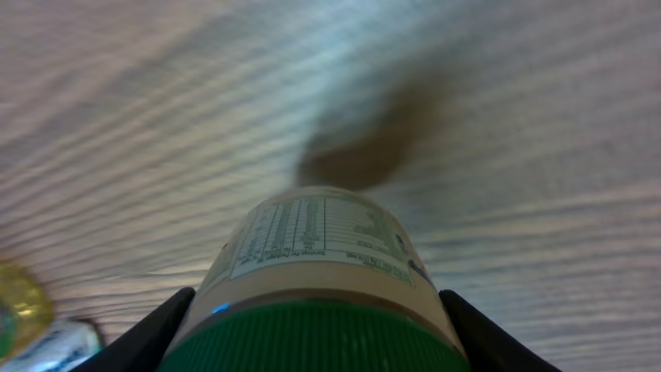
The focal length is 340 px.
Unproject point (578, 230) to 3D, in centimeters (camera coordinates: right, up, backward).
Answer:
(11.6, -2.2, -15.3)

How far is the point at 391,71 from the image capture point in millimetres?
144

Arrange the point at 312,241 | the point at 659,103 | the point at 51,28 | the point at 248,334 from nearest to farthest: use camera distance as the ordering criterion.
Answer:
1. the point at 248,334
2. the point at 312,241
3. the point at 659,103
4. the point at 51,28

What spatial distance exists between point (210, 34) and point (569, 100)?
0.157 m

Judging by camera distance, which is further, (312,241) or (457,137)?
(457,137)

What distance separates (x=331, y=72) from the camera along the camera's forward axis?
0.486 feet

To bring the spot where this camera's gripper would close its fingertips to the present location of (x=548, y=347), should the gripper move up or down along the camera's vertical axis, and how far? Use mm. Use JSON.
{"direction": "down", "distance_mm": 52}

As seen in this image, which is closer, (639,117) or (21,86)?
(639,117)

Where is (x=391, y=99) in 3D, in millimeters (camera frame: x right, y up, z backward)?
(28, 37, -148)

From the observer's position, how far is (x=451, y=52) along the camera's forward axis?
137mm

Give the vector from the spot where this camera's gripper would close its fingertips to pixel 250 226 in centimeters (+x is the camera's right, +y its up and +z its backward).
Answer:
(-2.2, 2.2, -0.2)

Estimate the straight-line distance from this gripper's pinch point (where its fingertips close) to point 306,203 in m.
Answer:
0.030

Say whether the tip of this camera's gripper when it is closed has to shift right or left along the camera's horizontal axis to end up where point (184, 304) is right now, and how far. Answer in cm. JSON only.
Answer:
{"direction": "left", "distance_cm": 3.5}

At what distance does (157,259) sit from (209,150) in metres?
0.081

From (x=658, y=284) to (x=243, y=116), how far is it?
0.690 feet

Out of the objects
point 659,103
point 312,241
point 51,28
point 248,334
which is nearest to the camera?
point 248,334

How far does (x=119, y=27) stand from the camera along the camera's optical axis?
0.157 metres

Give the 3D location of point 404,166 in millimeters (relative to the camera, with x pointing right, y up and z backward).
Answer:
(36, 8, -156)

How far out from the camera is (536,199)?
0.497 ft

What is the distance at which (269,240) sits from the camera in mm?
84

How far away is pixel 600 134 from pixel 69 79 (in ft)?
0.821

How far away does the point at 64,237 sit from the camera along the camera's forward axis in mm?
206

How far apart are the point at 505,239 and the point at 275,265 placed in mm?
130

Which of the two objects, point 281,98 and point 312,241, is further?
point 281,98

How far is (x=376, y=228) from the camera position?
92 mm

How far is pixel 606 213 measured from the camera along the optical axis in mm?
148

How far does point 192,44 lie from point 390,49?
0.090 metres
